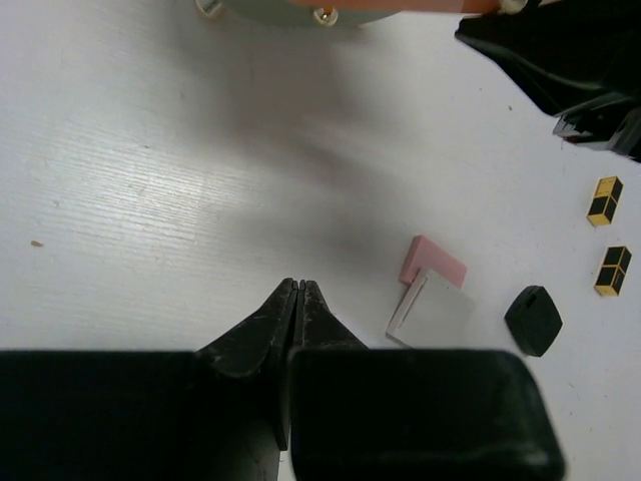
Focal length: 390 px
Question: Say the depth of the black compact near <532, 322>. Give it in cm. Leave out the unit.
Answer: 46.1

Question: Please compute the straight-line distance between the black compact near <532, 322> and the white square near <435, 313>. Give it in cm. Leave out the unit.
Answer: 15.5

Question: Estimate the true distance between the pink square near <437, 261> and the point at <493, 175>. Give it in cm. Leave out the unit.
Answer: 15.0

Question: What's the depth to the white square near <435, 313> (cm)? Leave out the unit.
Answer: 39.2

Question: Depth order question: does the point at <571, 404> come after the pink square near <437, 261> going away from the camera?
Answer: Yep

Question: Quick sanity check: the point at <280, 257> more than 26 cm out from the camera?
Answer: Yep

